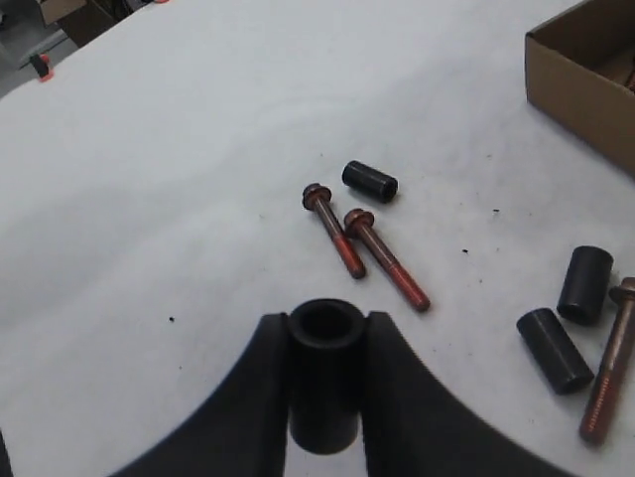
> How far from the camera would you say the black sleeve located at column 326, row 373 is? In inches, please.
4.1 in
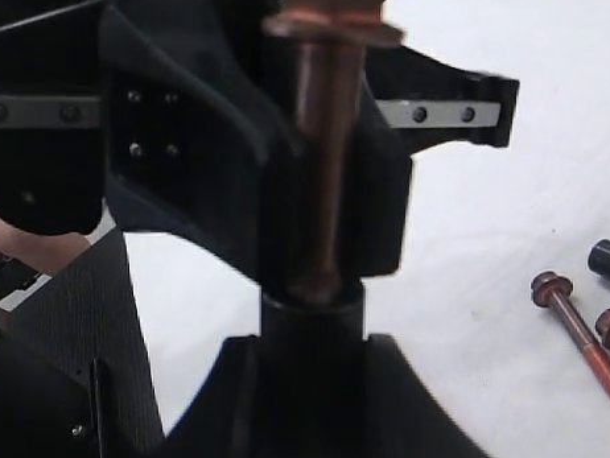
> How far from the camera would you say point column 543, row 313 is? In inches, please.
13.0 in
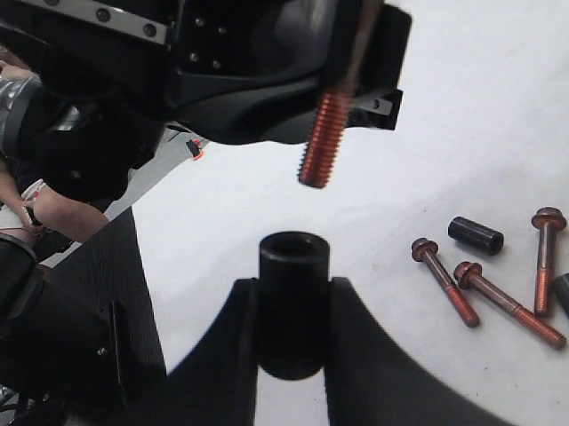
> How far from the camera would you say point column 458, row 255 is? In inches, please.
12.6 in
